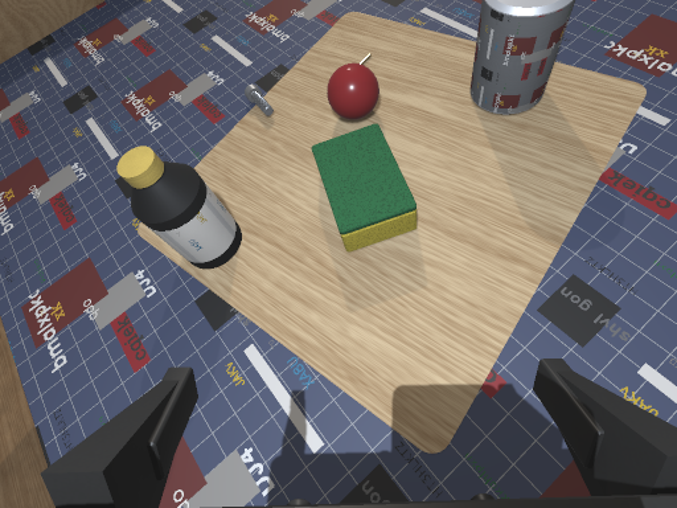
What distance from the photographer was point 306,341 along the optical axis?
33.0 cm

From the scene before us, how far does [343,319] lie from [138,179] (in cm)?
19.4

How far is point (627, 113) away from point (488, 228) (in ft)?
0.613

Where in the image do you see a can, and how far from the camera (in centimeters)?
(516,52), 33.7 centimeters

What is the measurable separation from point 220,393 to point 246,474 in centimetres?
6.6

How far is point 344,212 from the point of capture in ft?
1.103

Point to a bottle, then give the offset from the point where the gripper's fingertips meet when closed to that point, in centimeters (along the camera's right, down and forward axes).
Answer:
[180,208], offset (-13.4, -7.5, 18.7)

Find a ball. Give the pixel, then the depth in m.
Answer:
(353, 91), 0.393 m

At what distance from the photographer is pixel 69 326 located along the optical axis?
1.257 feet

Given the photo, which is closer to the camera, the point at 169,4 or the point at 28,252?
the point at 28,252

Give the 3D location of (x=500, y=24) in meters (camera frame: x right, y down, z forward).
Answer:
(0.136, -0.193, 0.325)

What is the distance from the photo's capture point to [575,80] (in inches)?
15.96

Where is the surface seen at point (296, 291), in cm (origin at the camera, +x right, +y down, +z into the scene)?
(-3.8, 3.5, 35.3)

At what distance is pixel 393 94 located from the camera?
1.463 ft

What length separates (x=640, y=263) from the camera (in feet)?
1.010

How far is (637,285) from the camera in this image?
30.1 cm

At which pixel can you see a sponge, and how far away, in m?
[365,188], 0.344 m

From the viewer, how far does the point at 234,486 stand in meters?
0.289

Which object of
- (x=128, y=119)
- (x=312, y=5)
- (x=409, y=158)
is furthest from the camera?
(x=312, y=5)

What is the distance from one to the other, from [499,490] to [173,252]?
0.351 metres

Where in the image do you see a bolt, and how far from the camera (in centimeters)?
(257, 99), 46.5 centimeters

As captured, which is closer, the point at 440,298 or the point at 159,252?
the point at 440,298
